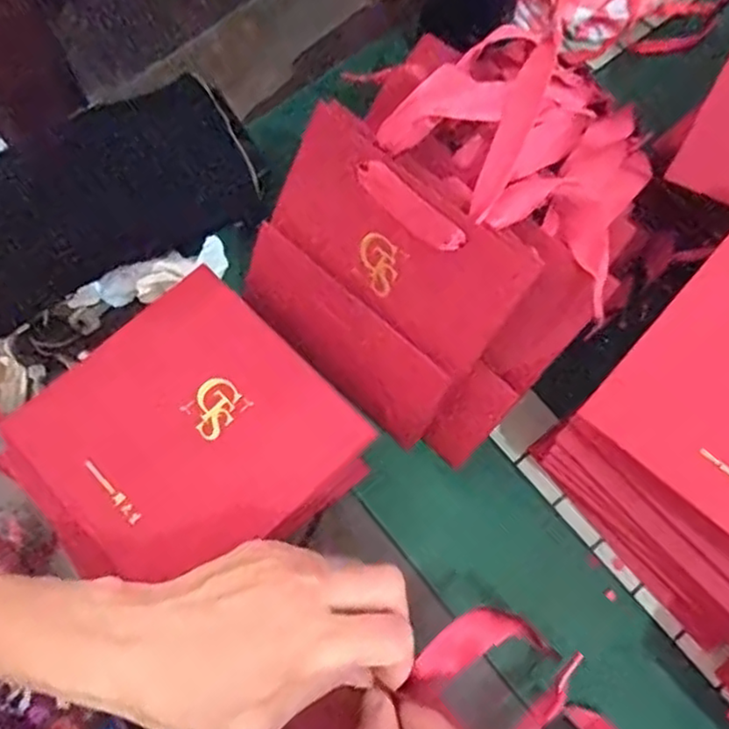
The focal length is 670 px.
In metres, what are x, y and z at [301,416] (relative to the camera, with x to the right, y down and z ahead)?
(-0.033, 0.028, 0.353)

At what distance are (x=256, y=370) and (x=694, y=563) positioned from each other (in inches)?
9.50

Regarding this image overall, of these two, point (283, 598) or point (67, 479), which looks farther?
point (67, 479)

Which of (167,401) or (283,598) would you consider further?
(167,401)

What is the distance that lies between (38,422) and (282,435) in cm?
13.0

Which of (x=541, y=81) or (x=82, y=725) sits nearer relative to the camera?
(x=541, y=81)

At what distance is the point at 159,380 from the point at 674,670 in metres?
0.316

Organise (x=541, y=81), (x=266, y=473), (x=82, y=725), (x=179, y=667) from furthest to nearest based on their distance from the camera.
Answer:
1. (x=82, y=725)
2. (x=266, y=473)
3. (x=541, y=81)
4. (x=179, y=667)

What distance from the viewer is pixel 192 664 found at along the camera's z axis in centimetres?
25.8

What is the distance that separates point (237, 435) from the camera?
35.2 centimetres

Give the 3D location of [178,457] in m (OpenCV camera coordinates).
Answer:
(-0.098, 0.049, 0.349)

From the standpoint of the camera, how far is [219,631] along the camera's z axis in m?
0.261

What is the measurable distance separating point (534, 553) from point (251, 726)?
18.3cm

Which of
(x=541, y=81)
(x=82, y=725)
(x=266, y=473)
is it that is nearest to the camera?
(x=541, y=81)

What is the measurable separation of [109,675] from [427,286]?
224mm

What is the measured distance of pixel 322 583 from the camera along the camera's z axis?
0.914 ft

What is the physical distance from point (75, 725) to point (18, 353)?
21.8 centimetres

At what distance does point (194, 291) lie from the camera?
14.75 inches

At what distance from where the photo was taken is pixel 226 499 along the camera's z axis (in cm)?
33.9

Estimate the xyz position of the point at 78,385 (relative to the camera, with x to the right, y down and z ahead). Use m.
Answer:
(-0.155, 0.011, 0.359)

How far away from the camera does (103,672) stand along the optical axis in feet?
0.847

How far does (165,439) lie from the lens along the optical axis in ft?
1.154

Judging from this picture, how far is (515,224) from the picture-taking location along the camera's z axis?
0.319m
